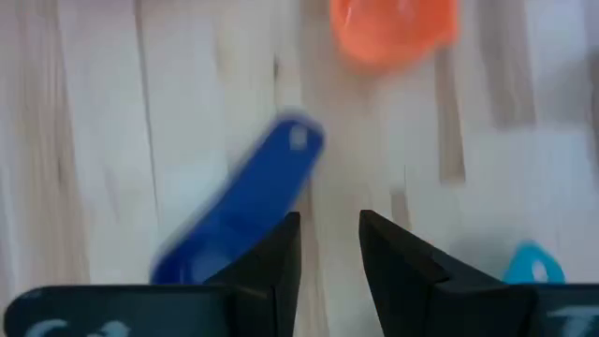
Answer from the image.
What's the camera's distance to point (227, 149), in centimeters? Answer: 17.4 centimeters
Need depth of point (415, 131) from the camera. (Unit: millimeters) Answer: 173 millimeters
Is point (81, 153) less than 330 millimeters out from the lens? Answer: Yep
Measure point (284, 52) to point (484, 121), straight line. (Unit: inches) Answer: 4.8 inches
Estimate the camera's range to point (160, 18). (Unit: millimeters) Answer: 174 millimeters
